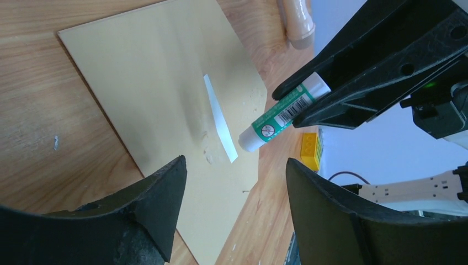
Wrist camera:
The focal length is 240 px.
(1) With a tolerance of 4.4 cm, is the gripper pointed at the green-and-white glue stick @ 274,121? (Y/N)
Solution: Y.
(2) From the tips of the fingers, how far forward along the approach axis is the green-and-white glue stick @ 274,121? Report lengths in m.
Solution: Roughly 0.035 m.
